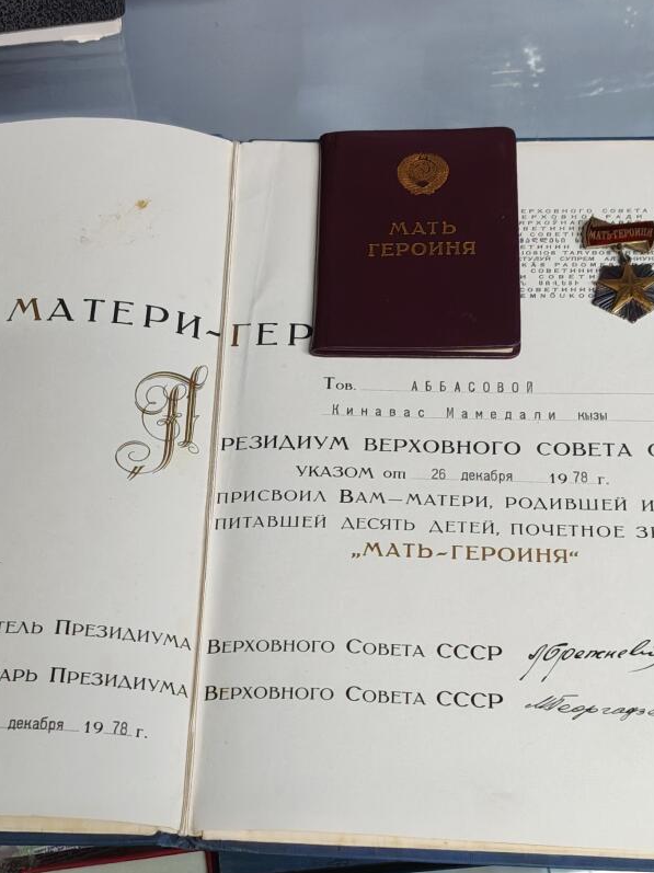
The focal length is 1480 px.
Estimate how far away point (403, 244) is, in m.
0.548
